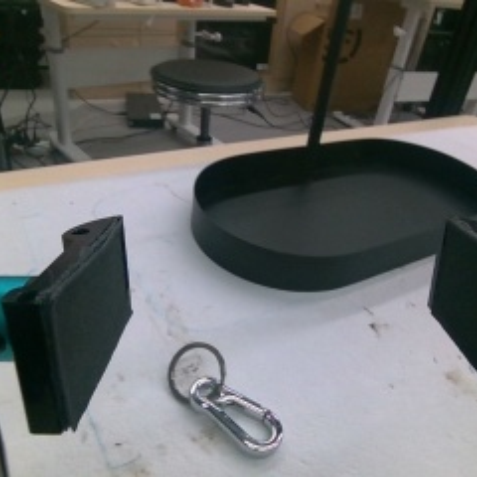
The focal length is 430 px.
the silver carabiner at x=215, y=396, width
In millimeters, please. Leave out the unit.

19

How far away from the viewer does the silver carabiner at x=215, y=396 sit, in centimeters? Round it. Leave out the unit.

21

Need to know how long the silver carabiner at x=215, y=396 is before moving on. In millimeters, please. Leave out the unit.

51

